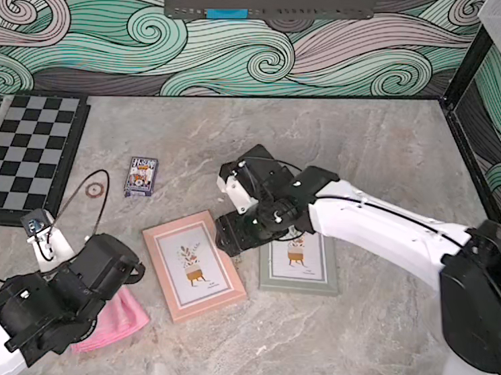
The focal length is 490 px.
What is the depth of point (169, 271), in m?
0.92
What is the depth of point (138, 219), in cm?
101.6
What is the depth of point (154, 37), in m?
1.15
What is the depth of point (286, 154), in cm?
114.6
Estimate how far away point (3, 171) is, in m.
1.05
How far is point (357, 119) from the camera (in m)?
1.20
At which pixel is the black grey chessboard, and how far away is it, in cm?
(32, 137), 111.0 cm
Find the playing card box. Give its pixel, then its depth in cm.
(140, 182), 105.1 cm
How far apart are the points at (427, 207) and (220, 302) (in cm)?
50.1
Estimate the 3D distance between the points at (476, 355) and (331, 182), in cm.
24.0
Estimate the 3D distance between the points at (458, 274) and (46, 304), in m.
0.41
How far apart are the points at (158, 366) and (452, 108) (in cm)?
97.0
